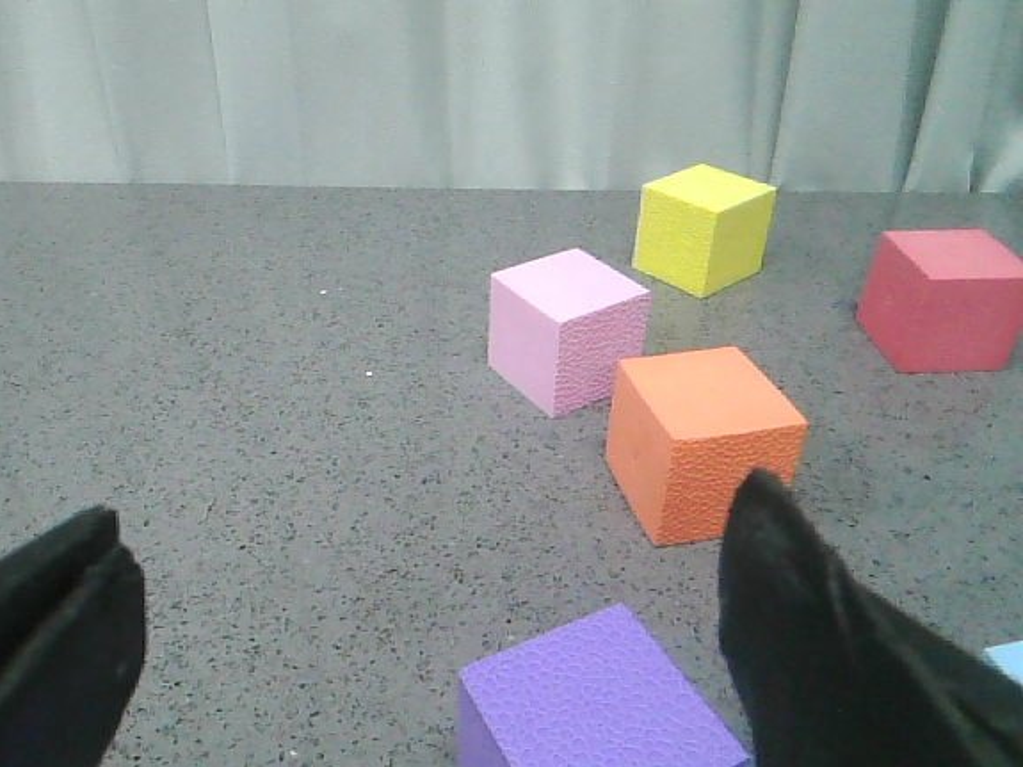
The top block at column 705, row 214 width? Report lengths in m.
It measures about 0.085 m.
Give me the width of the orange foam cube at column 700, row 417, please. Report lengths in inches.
I'd put it at 3.6 in.
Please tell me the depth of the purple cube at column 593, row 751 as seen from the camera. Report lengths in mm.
About 238 mm.
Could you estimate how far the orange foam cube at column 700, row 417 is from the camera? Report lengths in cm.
Looks like 36.1 cm.
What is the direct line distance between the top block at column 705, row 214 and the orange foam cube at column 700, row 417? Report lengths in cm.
My estimate is 22.1 cm.
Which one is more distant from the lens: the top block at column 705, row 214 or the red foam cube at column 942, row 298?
The top block is further away.
